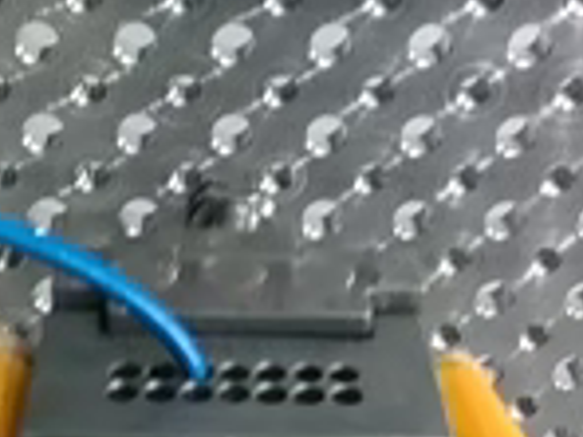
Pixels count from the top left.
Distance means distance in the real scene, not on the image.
- the spot at pixel column 565, row 383 distance from the spot at pixel column 41, row 167: 13.3 cm
- the spot at pixel column 313, row 328 → the spot at pixel column 443, row 179 length: 13.9 cm
- Euclidean distance the spot at pixel column 9, row 328 to the spot at pixel column 321, row 147: 8.3 cm
